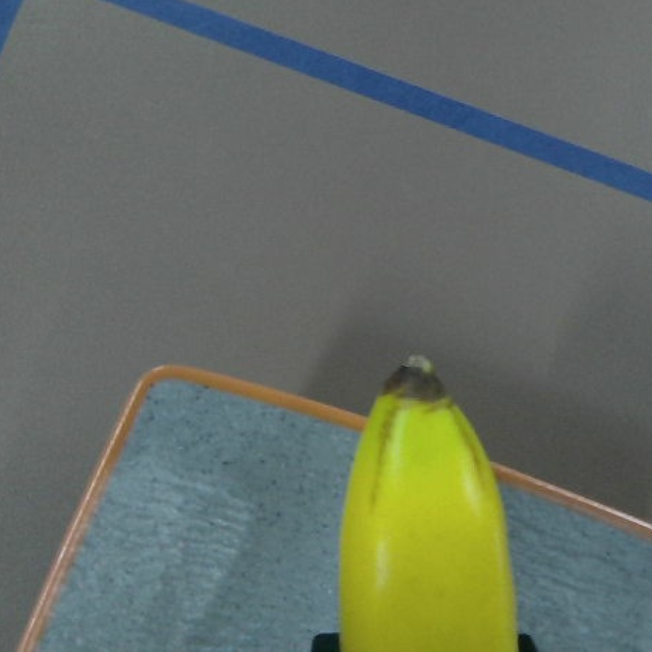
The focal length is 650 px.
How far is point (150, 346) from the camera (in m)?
0.23
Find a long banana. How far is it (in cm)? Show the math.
Position in the image: (425, 568)
Endpoints: (346, 503), (500, 503)
Apparent span = 500 - 346 = 154 px
Actual span ~ 3.4 cm
Distance = focal length * actual span / apparent span = 650 * 3.4 / 154 = 14.4 cm
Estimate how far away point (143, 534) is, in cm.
17.1
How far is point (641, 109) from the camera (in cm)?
24.2
